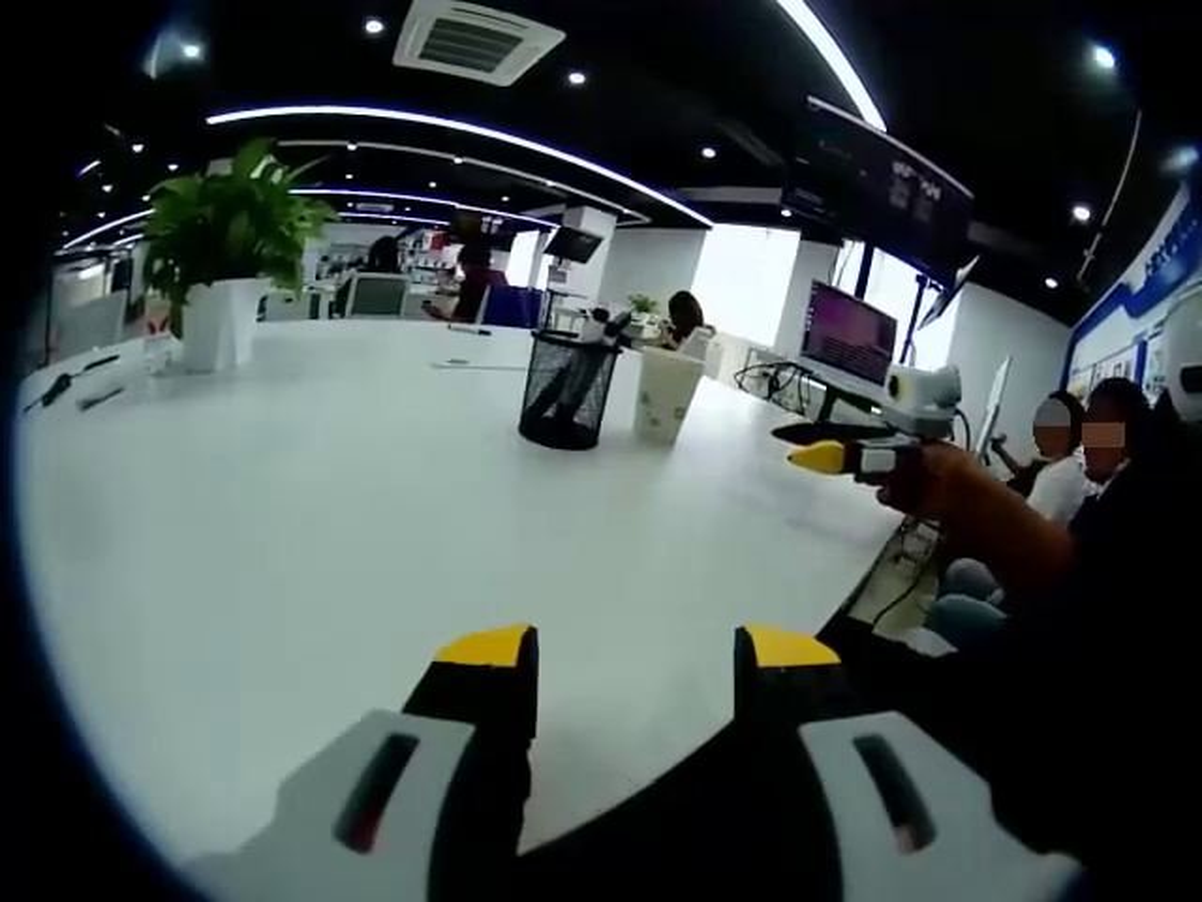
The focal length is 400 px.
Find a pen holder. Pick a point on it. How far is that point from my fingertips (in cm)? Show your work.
Where the fingertips would meet: pixel (620, 612), depth ≈ 12.4 cm
Pen holder: pixel (570, 374), depth ≈ 33.8 cm
Forward = object depth − fingertip depth = 33.8 − 12.4 = 21.4 cm
Right of the fingertips ≈ -4.8 cm
Down from the fingertips ≈ -12.3 cm
Distance = √(forward² + right² + down²) = √(21.4² + (-4.8)² + (-12.3)²) = 25.1 cm
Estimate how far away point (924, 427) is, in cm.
30.0
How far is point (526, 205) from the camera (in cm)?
586.4
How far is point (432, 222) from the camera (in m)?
5.211
